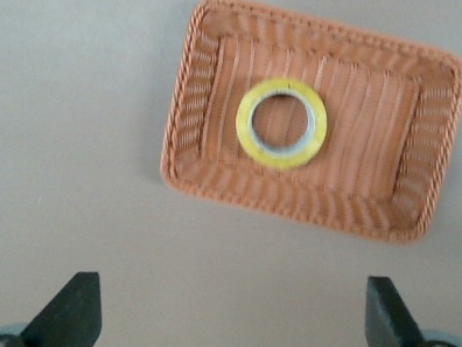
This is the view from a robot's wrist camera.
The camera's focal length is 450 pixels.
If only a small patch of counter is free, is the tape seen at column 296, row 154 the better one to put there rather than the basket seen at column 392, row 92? yes
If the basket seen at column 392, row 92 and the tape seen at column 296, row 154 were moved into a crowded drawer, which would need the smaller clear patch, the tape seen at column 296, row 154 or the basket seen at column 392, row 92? the tape
